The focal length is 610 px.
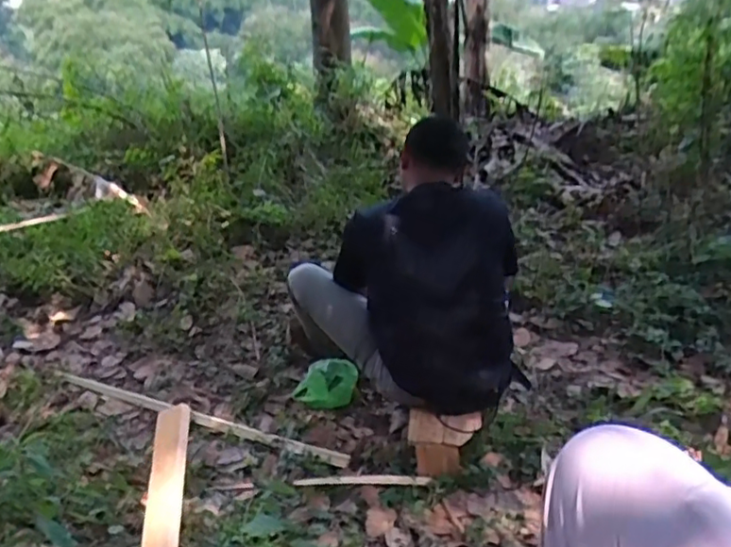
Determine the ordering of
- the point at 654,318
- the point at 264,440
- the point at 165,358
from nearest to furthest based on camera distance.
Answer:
the point at 264,440 → the point at 654,318 → the point at 165,358

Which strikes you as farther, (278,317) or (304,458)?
(278,317)

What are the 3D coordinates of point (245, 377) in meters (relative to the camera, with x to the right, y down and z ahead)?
(-0.419, 0.363, 2.129)

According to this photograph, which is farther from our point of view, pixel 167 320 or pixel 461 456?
pixel 167 320

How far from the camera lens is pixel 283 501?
1.525 meters

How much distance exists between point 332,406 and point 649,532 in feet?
4.855

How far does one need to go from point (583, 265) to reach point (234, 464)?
1.566m

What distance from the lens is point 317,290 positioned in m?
1.734

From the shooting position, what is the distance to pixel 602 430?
0.622 m

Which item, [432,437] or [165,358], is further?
[165,358]

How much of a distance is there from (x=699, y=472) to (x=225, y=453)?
1.456 metres

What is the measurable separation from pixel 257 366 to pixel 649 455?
173.9 cm

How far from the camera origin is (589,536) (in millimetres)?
555

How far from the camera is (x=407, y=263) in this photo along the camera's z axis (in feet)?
5.053

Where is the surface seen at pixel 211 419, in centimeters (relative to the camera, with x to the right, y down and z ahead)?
(-49.0, 46.3, 193.9)

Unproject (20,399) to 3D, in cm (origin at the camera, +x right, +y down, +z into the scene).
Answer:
(-115.6, 42.2, 204.8)

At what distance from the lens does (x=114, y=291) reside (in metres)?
2.728

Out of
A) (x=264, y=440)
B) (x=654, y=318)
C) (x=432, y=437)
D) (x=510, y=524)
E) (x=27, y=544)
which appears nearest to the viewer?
(x=27, y=544)

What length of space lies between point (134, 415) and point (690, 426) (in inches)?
65.34

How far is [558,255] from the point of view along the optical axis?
2574mm

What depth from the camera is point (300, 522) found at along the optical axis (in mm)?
1468

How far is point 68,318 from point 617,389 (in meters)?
2.131

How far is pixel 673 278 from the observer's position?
2207mm
